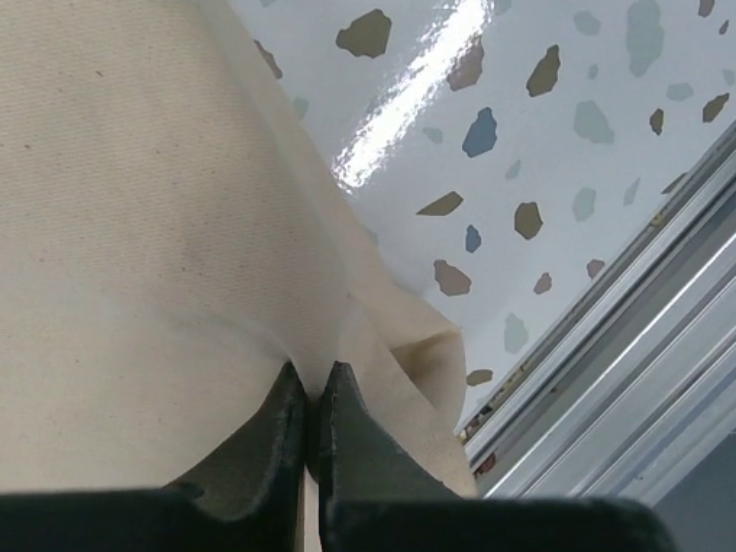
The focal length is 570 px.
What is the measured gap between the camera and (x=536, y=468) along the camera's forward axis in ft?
0.94

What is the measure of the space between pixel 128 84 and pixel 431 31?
0.10m

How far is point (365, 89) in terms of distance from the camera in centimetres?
20.3

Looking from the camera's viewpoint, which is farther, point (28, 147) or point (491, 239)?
point (491, 239)

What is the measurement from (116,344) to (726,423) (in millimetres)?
296

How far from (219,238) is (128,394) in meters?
0.07

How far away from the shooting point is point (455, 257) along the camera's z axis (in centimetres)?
23.5

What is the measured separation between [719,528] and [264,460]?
0.35 metres

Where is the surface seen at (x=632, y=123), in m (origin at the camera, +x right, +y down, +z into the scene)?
(0.106, -0.061, 0.227)

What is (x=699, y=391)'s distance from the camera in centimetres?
28.5

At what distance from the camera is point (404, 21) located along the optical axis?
7.75 inches

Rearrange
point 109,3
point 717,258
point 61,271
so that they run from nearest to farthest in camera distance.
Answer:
point 109,3, point 61,271, point 717,258

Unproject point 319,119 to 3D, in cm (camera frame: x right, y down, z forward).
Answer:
(-1.8, -5.7, 20.4)

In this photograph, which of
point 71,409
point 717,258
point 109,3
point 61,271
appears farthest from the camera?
point 717,258

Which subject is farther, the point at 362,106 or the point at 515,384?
the point at 515,384

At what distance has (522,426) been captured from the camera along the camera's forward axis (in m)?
0.28

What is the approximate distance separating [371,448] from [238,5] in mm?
157

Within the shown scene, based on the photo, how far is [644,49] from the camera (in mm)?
216

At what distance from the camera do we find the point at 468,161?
0.724 feet

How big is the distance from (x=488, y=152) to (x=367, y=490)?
202 mm

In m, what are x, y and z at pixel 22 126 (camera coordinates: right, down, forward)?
(-0.101, -0.044, 0.161)

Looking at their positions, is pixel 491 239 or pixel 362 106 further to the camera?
pixel 491 239

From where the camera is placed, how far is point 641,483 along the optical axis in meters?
0.30
